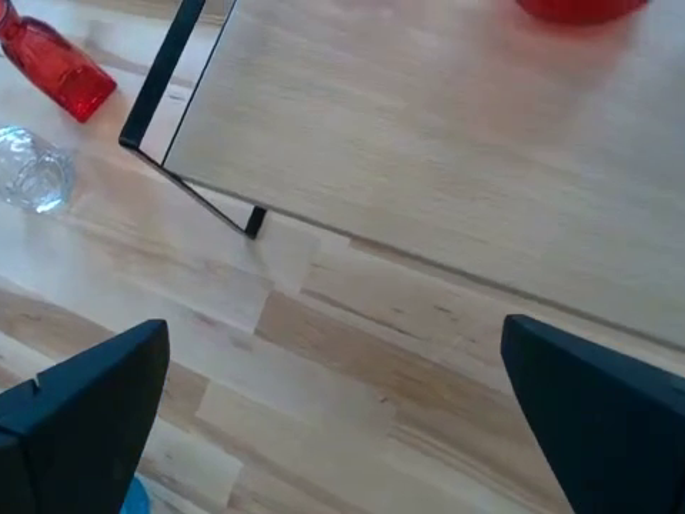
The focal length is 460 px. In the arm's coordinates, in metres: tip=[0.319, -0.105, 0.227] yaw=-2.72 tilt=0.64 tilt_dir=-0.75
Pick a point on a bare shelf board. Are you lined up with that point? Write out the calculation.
Bare shelf board: pixel (427, 129)
Going straight down, the gripper lands at: (401, 352)
Error right in the image ≈ 0.025 m
Error up in the image ≈ 0.095 m
Image right, in the arm's axes = (cos(yaw), sin(yaw)) = (cos(-2.72), sin(-2.72)) = (-0.912, -0.409)
Image up, in the arm's axes = (-sin(yaw), cos(yaw)) = (0.409, -0.912)
Move = error right × image right + error up × image up = 0.025 × (-0.912, -0.409) + 0.095 × (0.409, -0.912) = (0.016, -0.097) m
Goal = tip + move = (0.319, -0.105) + (0.016, -0.097) = (0.335, -0.202) m
Distance to move = √(0.016² + (-0.097)²) = 0.098 m
Lined up (within 0.02 m)? 0.098 ≥ 0.02, so no
